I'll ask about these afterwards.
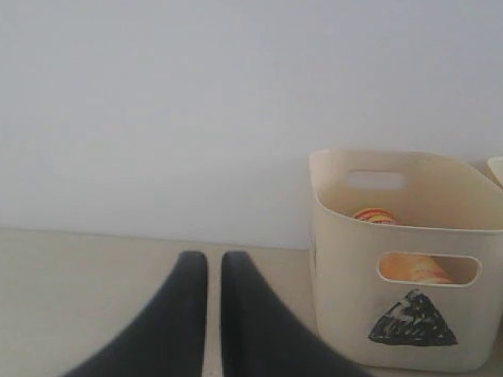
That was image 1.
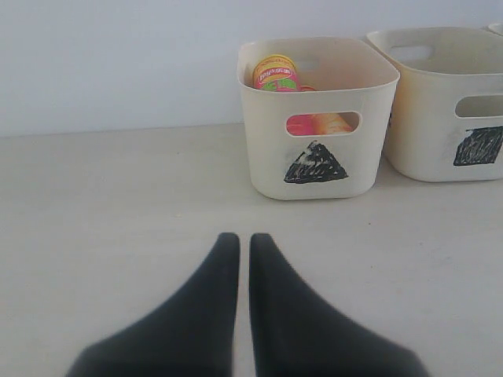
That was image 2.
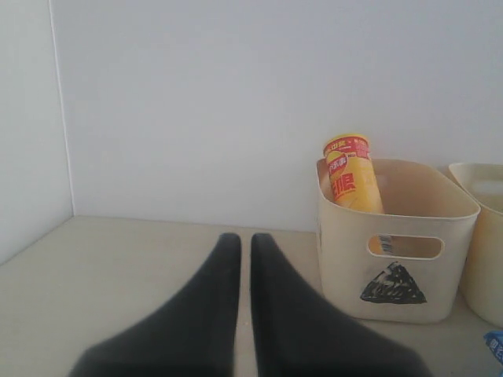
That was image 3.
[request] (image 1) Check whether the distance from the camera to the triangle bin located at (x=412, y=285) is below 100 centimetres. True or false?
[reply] true
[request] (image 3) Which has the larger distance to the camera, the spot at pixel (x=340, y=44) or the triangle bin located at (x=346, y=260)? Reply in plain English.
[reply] The spot at pixel (x=340, y=44).
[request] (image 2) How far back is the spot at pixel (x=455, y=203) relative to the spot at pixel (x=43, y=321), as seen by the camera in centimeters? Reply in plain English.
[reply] Around 10.1 centimetres, I think.
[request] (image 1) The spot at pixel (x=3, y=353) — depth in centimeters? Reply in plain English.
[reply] 49.2 centimetres.
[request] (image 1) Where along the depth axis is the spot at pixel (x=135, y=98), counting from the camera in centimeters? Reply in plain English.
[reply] The depth is 67.6 centimetres.
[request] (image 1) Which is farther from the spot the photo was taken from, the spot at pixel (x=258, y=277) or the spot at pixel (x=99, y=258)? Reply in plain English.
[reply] The spot at pixel (x=99, y=258) is the more distant one.
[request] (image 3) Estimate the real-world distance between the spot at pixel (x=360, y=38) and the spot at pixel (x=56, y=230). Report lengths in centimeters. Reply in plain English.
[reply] My estimate is 63.2 centimetres.
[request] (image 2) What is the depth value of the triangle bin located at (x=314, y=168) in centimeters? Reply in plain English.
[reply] It's about 45.8 centimetres away.
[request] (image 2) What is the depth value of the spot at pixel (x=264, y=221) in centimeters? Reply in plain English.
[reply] 45.1 centimetres from the camera.
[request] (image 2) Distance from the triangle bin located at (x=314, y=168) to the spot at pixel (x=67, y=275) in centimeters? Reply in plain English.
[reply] ~29.1 centimetres
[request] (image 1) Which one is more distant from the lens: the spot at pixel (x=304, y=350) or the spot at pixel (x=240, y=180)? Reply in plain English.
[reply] The spot at pixel (x=240, y=180) sits farther back.
